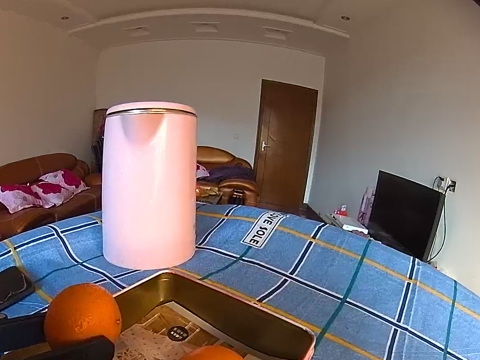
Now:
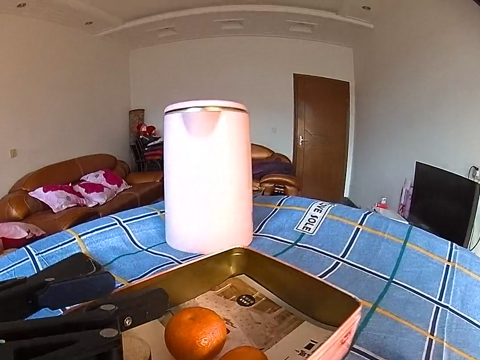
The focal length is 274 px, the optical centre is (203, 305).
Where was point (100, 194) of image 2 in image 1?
[57, 194]
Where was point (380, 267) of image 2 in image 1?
[332, 285]
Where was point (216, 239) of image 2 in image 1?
[154, 253]
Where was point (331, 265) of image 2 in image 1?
[278, 283]
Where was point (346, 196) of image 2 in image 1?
[305, 202]
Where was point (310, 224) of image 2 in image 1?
[258, 236]
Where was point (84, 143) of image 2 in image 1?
[46, 142]
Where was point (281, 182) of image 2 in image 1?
[240, 187]
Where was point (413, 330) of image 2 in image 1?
[366, 358]
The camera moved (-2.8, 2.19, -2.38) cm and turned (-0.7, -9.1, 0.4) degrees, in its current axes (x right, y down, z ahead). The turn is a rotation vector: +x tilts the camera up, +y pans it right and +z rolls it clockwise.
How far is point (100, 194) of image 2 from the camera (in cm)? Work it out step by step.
In image 1: (57, 194)
Lens distortion: too large to triangulate
Depth by eye ~ 233.5 cm
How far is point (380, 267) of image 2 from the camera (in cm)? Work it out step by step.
In image 1: (332, 285)
Lens distortion: too large to triangulate
Depth by eye ~ 31.9 cm
